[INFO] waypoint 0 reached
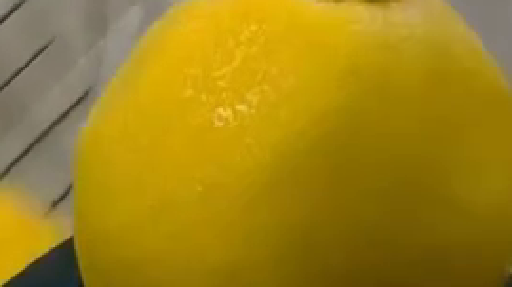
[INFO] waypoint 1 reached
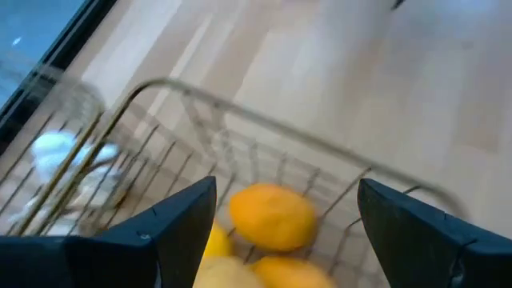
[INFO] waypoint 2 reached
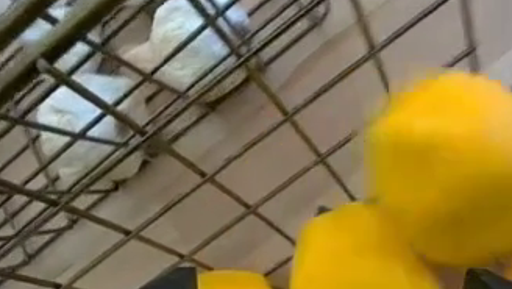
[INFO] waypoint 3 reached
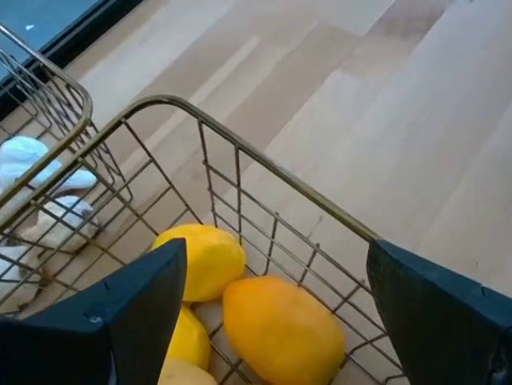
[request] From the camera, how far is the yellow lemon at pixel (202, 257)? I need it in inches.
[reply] 8.2 inches
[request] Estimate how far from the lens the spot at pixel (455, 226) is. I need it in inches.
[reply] 10.5 inches
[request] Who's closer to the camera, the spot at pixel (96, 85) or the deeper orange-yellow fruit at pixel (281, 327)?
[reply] the deeper orange-yellow fruit at pixel (281, 327)
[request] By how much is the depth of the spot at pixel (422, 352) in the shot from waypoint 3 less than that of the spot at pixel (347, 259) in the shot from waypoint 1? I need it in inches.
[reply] 6.8 inches
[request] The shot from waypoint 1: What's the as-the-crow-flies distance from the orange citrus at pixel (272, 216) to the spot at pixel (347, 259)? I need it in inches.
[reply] 3.8 inches
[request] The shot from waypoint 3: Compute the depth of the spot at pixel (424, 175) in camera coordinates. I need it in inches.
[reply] 11.2 inches
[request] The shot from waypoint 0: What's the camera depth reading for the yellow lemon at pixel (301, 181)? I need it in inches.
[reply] 2.4 inches
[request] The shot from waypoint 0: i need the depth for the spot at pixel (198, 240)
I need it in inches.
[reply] 2.5 inches
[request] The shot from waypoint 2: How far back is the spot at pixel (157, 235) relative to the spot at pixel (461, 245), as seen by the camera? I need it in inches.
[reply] 3.1 inches
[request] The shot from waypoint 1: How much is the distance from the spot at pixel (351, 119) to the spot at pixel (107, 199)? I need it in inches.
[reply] 11.1 inches
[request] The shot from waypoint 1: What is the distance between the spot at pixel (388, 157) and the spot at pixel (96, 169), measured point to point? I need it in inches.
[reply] 12.3 inches
